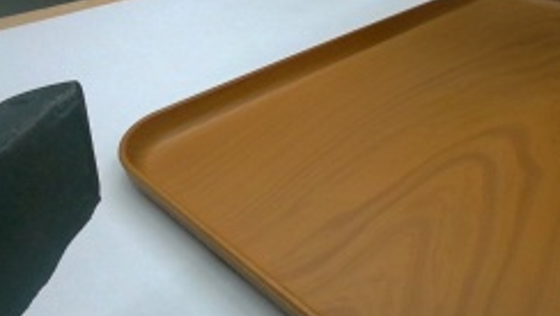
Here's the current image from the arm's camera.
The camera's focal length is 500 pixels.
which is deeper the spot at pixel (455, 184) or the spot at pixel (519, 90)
spot at pixel (519, 90)
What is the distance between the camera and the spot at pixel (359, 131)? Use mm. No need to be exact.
241
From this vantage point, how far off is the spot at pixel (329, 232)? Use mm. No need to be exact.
184
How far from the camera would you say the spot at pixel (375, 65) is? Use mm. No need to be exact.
304
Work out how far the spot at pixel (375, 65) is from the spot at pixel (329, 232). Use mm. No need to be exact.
153
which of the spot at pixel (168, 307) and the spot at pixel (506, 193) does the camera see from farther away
spot at pixel (506, 193)
